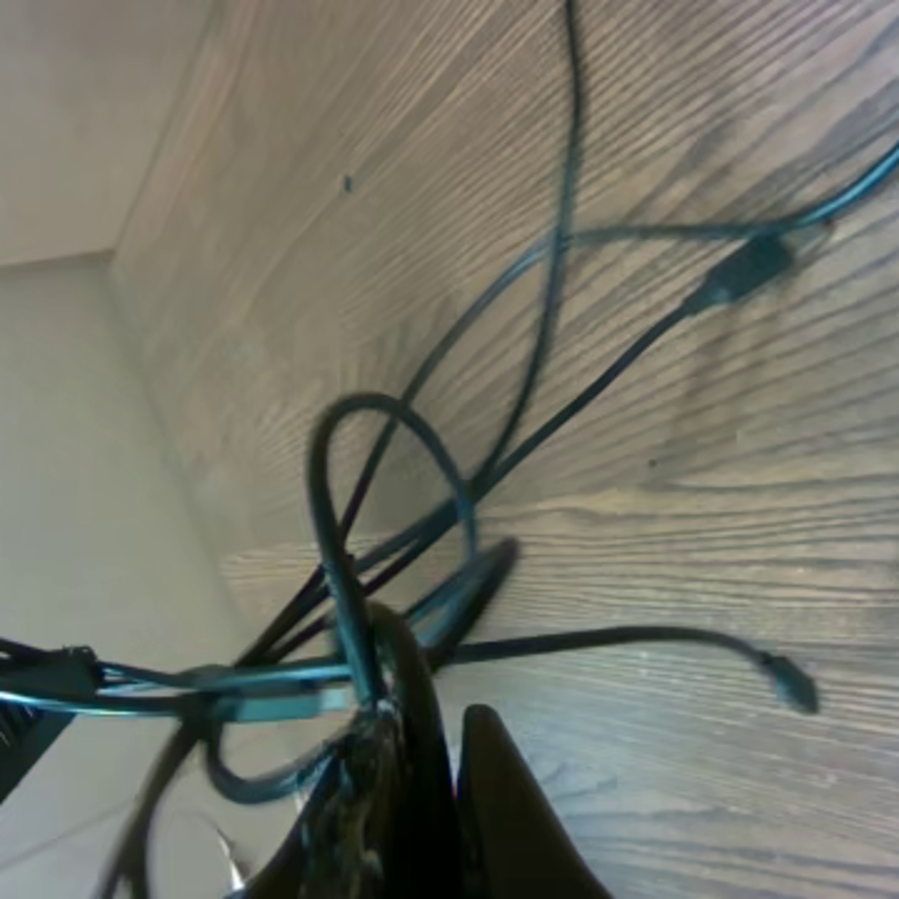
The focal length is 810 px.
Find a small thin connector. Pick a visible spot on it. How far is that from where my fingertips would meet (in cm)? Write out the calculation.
Where the fingertips would meet: pixel (449, 742), depth: about 9.5 cm
Small thin connector: pixel (760, 263), depth: about 28.2 cm
Ahead = object depth - fingertip depth = 28.2 - 9.5 = 18.7 cm
Right of the fingertips: about 10.8 cm
Down from the fingertips: about -9.8 cm
Total distance = sqrt(ahead^2 + right^2 + down^2) = sqrt(18.7^2 + 10.8^2 + (-9.8)^2) = 23.7 cm
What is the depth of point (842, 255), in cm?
25.8
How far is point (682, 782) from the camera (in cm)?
40.6
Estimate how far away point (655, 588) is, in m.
0.378
